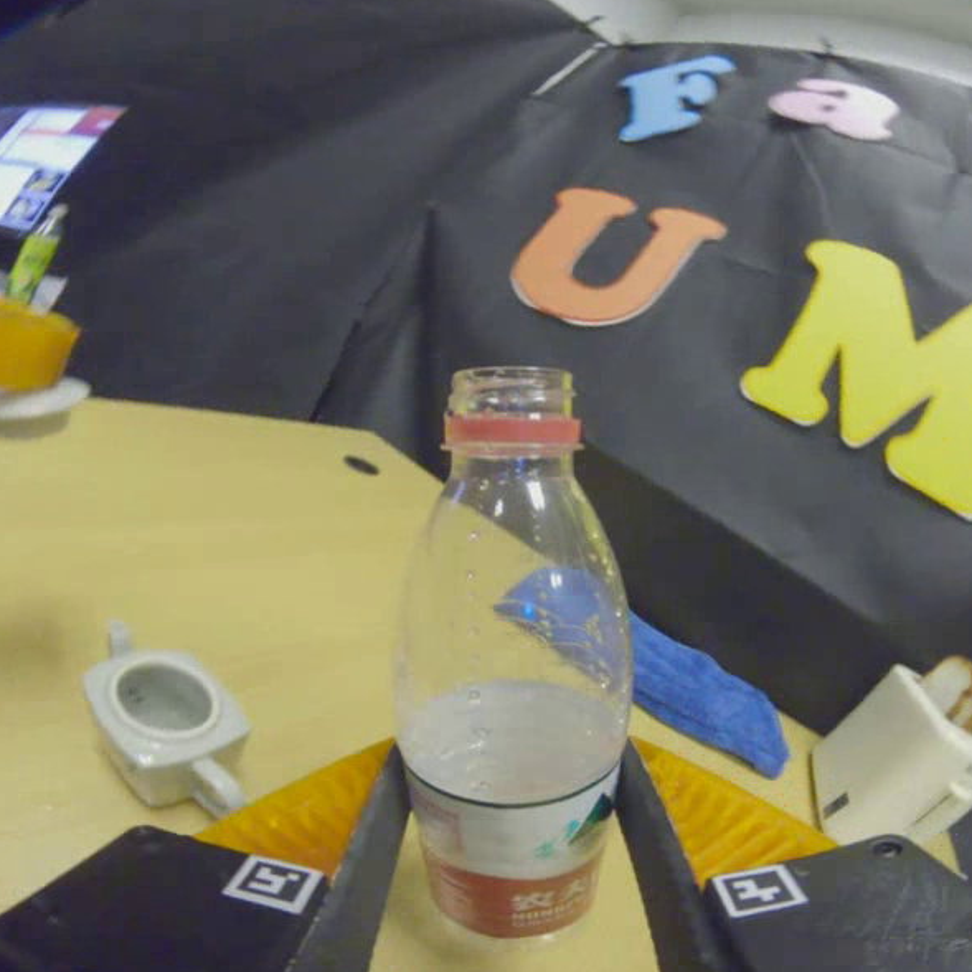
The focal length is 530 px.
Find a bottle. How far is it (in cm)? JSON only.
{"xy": [510, 652], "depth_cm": 10.7}
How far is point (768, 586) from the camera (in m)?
0.604
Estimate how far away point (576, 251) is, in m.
0.826
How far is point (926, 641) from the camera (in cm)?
47.8
